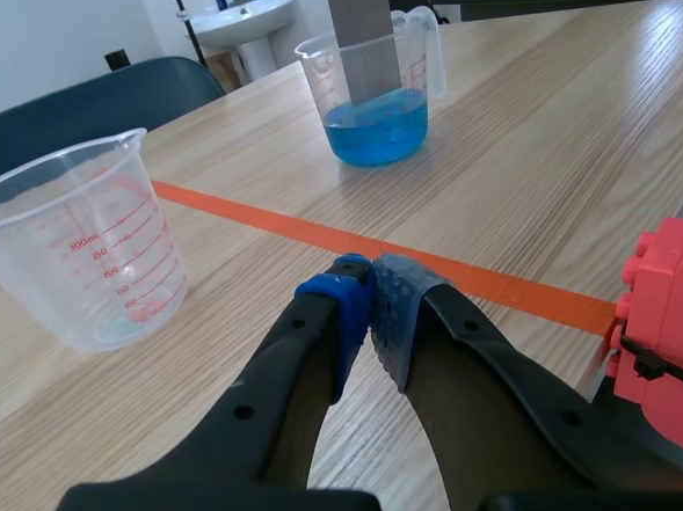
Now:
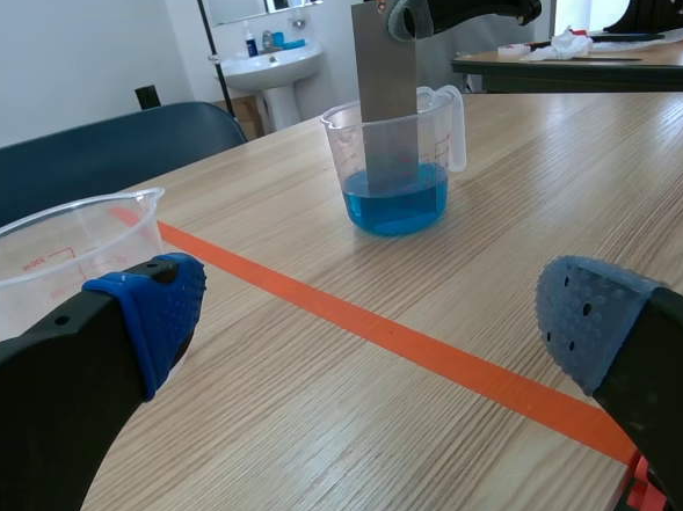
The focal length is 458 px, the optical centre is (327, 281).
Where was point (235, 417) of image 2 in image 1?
[239, 339]
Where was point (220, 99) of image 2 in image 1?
[194, 58]
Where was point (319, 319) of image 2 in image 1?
[311, 246]
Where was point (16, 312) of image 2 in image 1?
[18, 252]
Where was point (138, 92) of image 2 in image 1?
[108, 57]
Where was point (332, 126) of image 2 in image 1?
[307, 56]
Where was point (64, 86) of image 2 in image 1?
[29, 58]
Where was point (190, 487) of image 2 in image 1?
[203, 400]
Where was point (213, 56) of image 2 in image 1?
[182, 12]
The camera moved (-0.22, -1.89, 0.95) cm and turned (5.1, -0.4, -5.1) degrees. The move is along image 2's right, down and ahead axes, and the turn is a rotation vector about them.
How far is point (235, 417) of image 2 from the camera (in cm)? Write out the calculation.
In image 1: (239, 339)
Lens distortion: small
Corrected for the turn = (239, 339) rotated by (-5.1, 0.4, 5.1) degrees = (234, 373)
Disparity in y = 373 − 417 = -44 px
Pixels from centre = 373 − 281 = 92 px
Depth = (focal length × move down − pixels from centre × move ahead) ÷ disparity = (458 × (-1.89) − 92 × 0.95) ÷ (-44) = (-865.62 − 87.4) ÷ (-44) = -953.02 ÷ (-44) = 21.7 cm
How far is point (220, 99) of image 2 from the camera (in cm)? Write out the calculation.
In image 1: (194, 58)
Lens distortion: small
Corrected for the turn = (194, 58) rotated by (-5.1, 0.4, 5.1) degrees = (220, 97)
Disparity in y = 97 − 99 = -2 px, too small to triangulate
Estimated depth ≈ 231.8 cm
